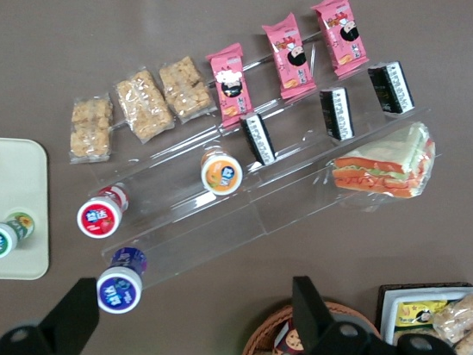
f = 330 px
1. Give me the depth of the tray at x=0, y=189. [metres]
0.595 m
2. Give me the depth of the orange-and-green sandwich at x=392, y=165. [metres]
0.384 m
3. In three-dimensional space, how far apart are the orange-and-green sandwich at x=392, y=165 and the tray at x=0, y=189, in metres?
0.635 m
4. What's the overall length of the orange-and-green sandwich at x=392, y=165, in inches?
4.8 in
